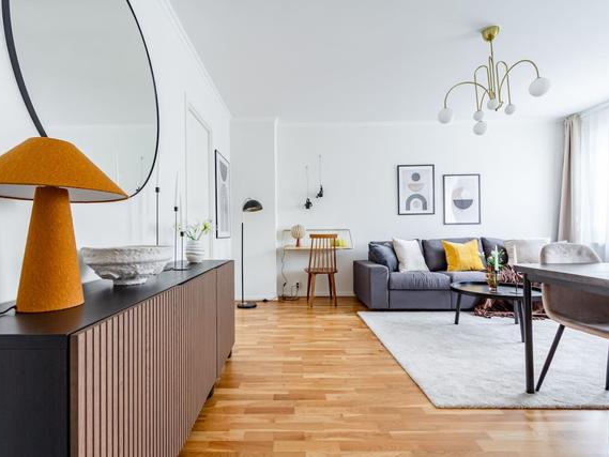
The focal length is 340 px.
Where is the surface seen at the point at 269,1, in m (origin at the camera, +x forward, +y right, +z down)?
(2.25, -0.24, -1.51)

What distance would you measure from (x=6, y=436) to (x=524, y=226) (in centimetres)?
581

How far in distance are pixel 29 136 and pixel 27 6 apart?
0.41 meters

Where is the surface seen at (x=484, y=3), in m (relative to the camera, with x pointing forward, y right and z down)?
(2.34, 1.23, -1.54)

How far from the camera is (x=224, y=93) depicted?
382cm

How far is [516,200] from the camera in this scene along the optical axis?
16.5ft

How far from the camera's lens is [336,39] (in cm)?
274

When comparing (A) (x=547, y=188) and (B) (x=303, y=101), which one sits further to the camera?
(A) (x=547, y=188)

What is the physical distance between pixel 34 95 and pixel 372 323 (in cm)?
312

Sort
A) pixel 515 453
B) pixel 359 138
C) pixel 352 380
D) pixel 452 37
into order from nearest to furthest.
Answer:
1. pixel 515 453
2. pixel 352 380
3. pixel 452 37
4. pixel 359 138

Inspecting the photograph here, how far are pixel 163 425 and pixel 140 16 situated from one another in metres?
2.07

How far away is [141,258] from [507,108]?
9.66ft

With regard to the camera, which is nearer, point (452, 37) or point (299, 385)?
point (299, 385)

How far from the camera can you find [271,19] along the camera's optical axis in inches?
96.6

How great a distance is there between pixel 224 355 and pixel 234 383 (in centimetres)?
18

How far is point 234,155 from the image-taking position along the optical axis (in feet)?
15.4

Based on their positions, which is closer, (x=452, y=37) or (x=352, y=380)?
(x=352, y=380)

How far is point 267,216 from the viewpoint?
468 cm

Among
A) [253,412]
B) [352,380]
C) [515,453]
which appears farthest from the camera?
[352,380]

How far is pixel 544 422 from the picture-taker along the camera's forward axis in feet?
5.47

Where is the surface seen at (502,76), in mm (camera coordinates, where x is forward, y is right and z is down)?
(3441, 1990, -1530)

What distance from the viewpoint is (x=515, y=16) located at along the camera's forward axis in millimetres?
2485

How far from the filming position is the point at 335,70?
10.8ft
